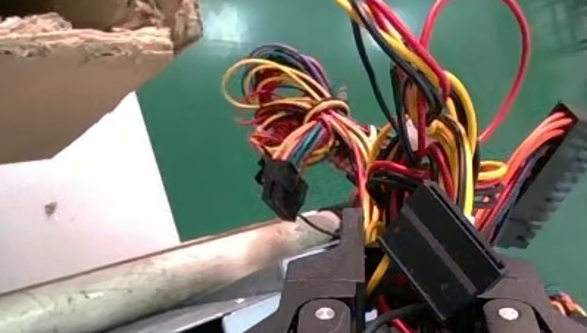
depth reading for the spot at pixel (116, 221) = 504 millimeters
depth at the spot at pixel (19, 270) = 443 millimeters
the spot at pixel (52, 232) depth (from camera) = 466 millimeters
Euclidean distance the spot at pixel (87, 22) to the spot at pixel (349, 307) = 241 millimeters
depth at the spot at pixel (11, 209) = 450 millimeters
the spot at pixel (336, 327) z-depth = 106 millimeters
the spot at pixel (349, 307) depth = 115 millimeters
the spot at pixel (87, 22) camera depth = 313 millimeters
